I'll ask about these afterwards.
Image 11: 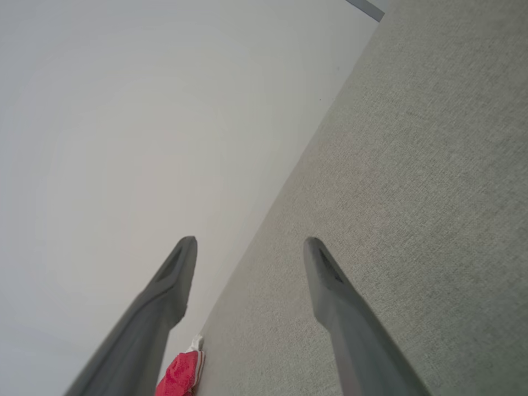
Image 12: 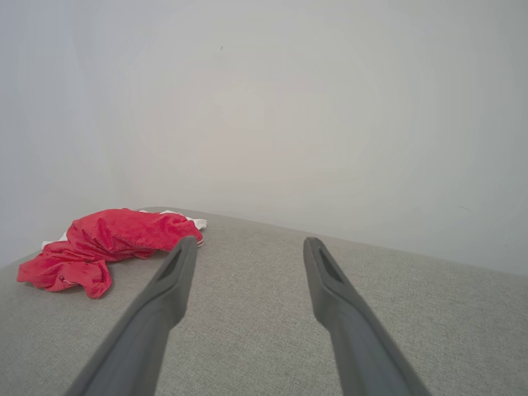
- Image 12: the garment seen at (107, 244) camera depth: 0.358 m
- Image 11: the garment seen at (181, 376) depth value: 0.442 m
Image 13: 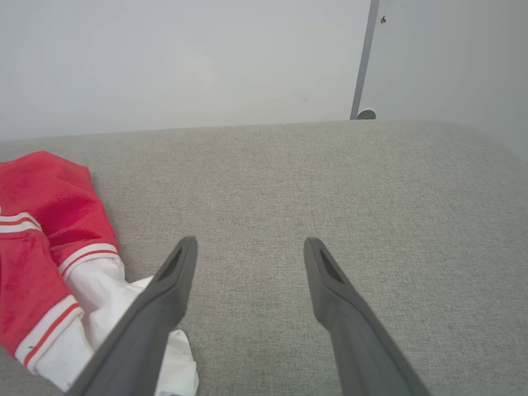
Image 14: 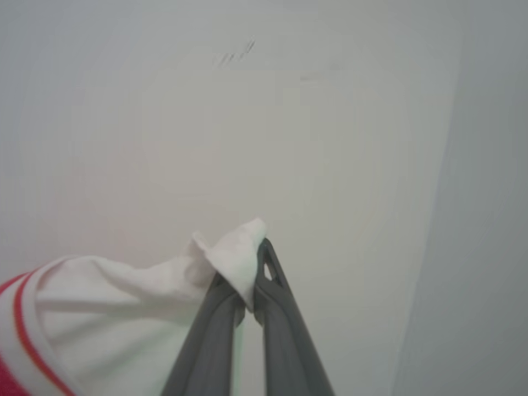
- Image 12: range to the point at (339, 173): 0.592 m
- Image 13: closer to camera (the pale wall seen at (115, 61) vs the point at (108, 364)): The point at (108, 364)
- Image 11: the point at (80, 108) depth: 0.528 m
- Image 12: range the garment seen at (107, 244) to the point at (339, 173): 0.454 m
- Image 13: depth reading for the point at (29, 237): 0.193 m
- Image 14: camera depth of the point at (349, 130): 0.376 m
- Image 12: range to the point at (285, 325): 0.278 m
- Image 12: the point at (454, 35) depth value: 0.434 m
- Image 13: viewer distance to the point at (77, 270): 0.194 m
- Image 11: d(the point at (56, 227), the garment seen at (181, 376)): 0.486 m
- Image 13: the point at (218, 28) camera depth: 0.485 m
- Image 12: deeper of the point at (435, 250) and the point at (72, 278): The point at (435, 250)
